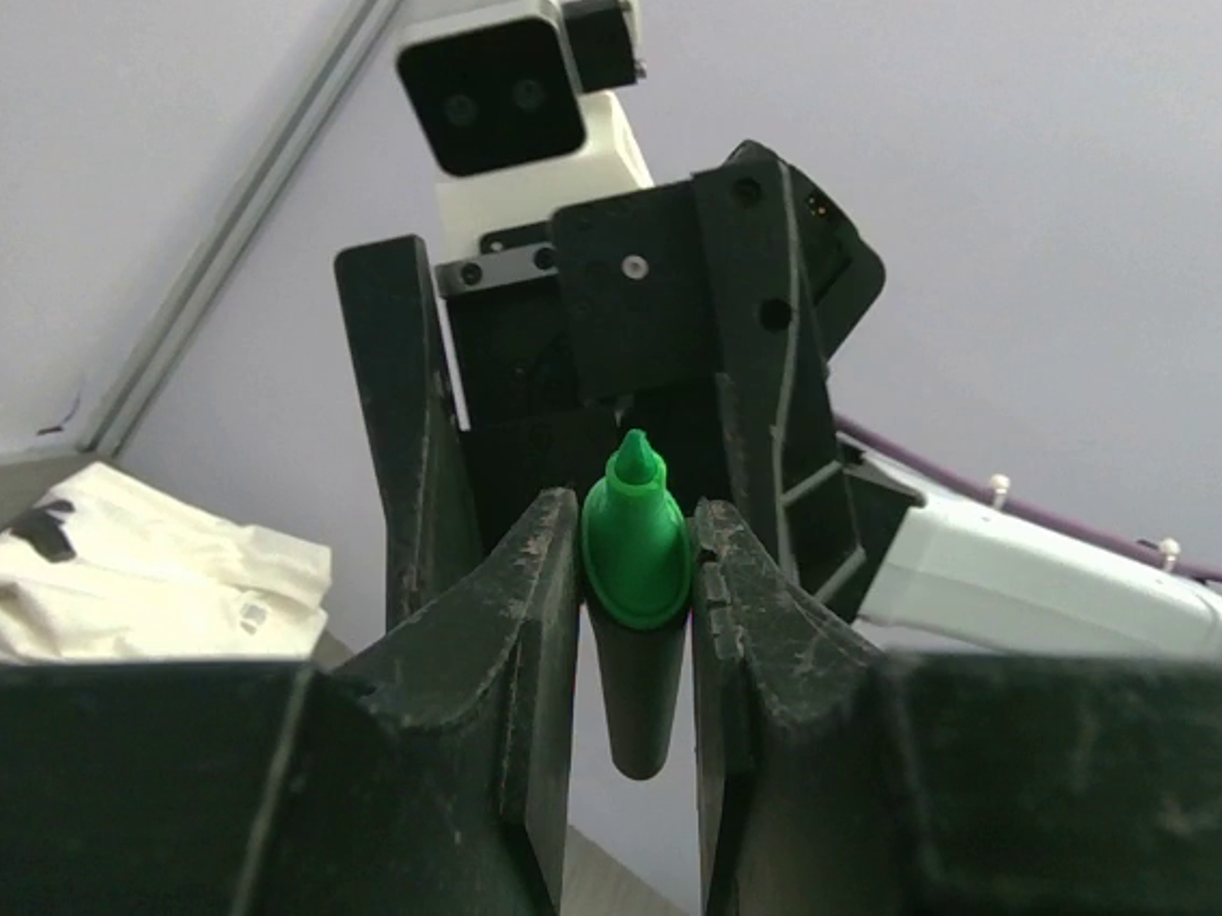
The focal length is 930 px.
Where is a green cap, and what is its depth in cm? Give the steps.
Pixel: (636, 548)
Edges: (616, 453), (651, 628)
Apparent size = sqrt((651 - 616)^2 + (628 - 453)^2) = 178 px
Physical size: about 2.6 cm
Depth = focal length * physical size / apparent size = 930 * 2.6 / 178 = 13.6 cm
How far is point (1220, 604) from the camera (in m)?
0.386
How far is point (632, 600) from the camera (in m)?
0.131
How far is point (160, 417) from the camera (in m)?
0.878
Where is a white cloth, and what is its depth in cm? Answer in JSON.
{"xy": [179, 583], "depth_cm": 69.7}
